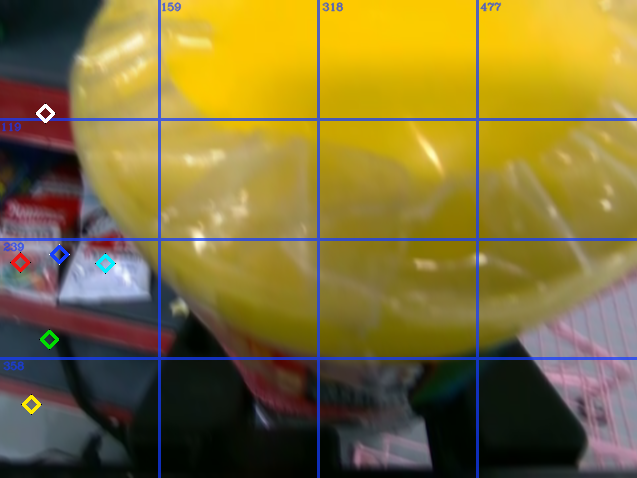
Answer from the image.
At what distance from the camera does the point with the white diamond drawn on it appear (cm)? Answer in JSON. {"answer_cm": 29.0}
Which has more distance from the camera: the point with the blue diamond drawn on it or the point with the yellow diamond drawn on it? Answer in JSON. {"answer": "point with the yellow diamond drawn on it"}
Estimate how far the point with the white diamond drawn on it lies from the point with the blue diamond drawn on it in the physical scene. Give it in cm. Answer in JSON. {"answer_cm": 43.2}
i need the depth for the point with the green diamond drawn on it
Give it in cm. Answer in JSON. {"answer_cm": 99.8}
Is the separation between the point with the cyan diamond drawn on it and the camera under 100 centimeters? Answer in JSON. {"answer": true}
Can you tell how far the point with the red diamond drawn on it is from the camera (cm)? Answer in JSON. {"answer_cm": 64.0}
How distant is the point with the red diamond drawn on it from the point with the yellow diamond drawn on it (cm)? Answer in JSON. {"answer_cm": 53.8}
